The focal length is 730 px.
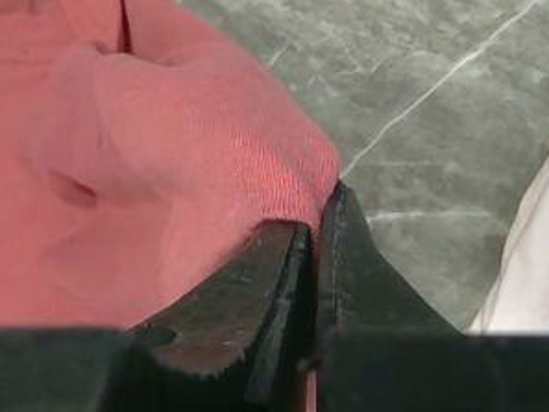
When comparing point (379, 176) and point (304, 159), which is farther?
point (379, 176)

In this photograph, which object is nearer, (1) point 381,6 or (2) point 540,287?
(2) point 540,287

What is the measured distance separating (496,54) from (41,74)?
26.3 cm

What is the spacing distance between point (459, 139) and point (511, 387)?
15.84 inches

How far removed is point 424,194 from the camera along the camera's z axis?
16.45 inches

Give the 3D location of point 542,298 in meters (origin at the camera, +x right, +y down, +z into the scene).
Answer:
(0.145, 0.050, 0.389)

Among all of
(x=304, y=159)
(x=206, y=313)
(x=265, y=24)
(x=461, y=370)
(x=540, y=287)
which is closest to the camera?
(x=461, y=370)

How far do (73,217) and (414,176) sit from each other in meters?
0.189

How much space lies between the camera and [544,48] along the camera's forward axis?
1.395 ft

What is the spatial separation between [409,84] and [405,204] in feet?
0.232

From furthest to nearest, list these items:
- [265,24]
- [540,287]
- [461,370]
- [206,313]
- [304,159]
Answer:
[265,24]
[540,287]
[304,159]
[206,313]
[461,370]

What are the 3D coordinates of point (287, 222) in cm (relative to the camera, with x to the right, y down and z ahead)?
(0.2, 0.2, 12.1)

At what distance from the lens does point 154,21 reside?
1.285ft

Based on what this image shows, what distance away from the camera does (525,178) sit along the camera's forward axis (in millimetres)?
422

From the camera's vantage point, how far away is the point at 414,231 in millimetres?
416

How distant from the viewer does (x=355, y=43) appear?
419 mm

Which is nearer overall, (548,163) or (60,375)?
(60,375)

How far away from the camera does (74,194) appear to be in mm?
389

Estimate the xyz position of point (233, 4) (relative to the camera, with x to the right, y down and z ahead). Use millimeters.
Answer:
(-24, -117, 416)

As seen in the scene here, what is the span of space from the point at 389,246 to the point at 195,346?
1.141 feet

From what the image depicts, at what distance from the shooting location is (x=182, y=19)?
39.2 cm

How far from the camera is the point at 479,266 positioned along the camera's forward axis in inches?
16.45
